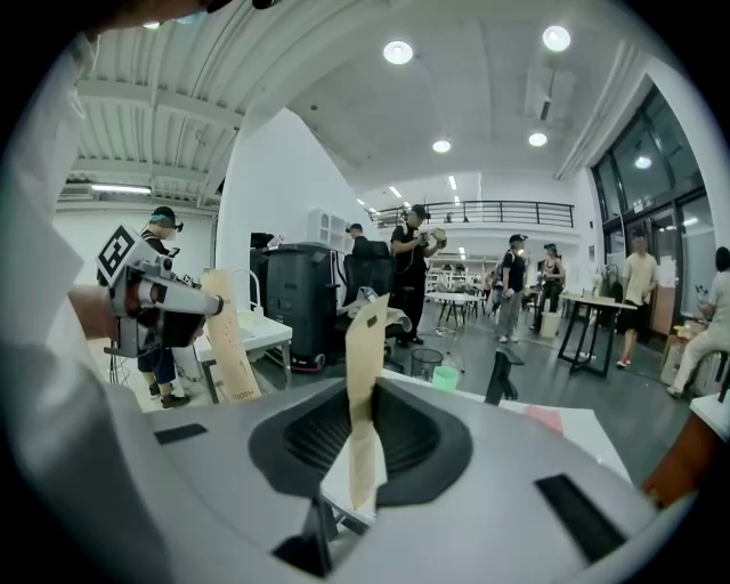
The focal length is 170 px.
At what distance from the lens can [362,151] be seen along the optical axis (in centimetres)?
509.9

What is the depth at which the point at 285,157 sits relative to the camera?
2072 millimetres

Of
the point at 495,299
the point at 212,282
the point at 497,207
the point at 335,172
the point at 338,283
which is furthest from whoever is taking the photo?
the point at 497,207

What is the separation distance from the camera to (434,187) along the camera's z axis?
19.677 ft

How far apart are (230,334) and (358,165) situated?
25.197 ft

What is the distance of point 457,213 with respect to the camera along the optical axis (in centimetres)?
542.6

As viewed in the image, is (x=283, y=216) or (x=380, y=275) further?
(x=283, y=216)

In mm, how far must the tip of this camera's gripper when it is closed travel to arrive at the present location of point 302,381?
1338

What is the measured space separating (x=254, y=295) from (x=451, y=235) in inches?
241.38

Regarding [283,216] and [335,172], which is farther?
[335,172]

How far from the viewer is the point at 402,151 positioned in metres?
4.89

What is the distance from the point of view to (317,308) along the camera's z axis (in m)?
1.32

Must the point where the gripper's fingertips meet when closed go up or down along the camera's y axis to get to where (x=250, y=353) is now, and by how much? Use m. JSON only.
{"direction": "down", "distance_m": 0.246}

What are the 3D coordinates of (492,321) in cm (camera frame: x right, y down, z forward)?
(263.7, 58.1, 315.8)

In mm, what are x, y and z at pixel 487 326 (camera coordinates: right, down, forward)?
(2227, 616, 2790)

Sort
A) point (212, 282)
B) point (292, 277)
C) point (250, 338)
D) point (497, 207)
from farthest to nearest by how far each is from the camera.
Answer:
point (497, 207) > point (292, 277) > point (250, 338) > point (212, 282)

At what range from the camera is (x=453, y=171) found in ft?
16.49

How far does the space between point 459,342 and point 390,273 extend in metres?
1.39

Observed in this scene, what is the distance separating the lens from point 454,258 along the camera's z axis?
5.71 metres

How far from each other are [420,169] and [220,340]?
737.5 cm

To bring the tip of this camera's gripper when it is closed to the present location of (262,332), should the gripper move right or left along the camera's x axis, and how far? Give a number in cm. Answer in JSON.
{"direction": "left", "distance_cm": 54.3}

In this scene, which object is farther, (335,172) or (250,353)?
(335,172)

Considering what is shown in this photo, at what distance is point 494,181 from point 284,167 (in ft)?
21.17

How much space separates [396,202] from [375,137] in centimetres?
276.5

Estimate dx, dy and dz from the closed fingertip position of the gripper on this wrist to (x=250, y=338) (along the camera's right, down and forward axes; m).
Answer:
(-0.562, 0.163, 0.618)

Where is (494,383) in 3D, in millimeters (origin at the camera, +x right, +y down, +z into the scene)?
(306, 218, 332)

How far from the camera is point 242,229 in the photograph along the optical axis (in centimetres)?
114.2
